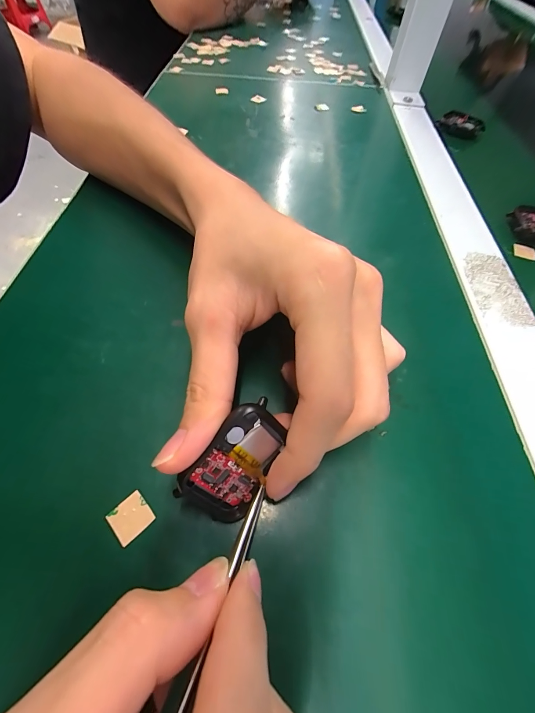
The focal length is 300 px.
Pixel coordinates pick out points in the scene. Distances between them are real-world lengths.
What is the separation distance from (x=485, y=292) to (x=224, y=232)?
0.178m

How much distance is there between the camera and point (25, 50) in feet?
0.750

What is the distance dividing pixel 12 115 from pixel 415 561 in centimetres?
40.7

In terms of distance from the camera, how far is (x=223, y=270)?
12.9cm

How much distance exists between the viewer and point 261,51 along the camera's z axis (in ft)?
1.565

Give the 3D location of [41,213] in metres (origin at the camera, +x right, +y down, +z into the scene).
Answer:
(-1.088, -0.688, 1.447)

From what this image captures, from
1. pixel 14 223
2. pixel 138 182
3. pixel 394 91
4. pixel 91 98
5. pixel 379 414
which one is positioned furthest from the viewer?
pixel 14 223

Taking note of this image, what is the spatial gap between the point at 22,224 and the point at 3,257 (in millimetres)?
238

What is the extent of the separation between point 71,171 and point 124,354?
183.1 cm

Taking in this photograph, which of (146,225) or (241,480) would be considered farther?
(146,225)

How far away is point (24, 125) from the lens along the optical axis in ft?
0.763

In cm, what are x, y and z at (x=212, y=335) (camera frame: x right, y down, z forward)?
(-2.2, -0.8, 12.2)

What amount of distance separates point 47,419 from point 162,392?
0.055m

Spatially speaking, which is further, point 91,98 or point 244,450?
point 91,98

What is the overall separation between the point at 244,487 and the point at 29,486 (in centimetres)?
9.6

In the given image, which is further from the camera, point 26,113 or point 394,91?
point 394,91

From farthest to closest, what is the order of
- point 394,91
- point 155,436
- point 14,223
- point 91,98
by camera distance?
point 14,223 → point 394,91 → point 91,98 → point 155,436

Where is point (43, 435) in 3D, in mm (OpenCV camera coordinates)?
(-108, 38, 144)

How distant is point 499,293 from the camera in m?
0.202

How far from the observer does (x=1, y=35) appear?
21.4cm

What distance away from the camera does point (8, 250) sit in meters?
1.313

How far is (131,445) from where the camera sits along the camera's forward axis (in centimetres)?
14.4

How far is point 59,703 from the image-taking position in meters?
0.063
